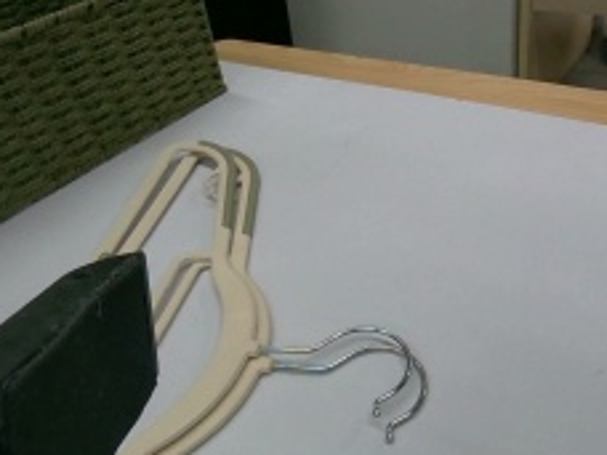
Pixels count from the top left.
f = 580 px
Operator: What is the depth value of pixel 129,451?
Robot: Approximately 259 mm.
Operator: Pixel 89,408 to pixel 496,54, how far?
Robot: roughly 1594 mm
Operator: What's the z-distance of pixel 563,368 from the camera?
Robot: Somewhere near 253 mm.
